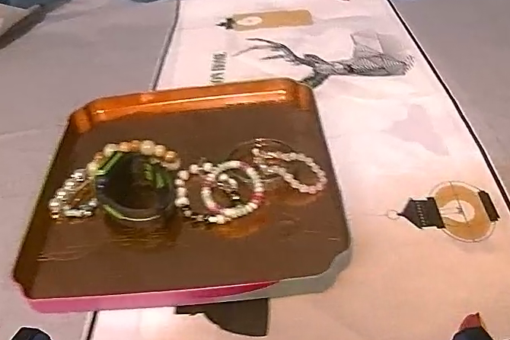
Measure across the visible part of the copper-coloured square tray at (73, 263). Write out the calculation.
Physical span ≈ 26.2 cm
Opposite edges: (32, 216), (337, 180)
Span in the image = √((337 − 32)² + (216 − 180)²) = 307 px
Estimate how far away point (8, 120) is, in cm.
51.5
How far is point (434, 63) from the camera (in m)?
0.511
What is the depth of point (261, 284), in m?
0.298
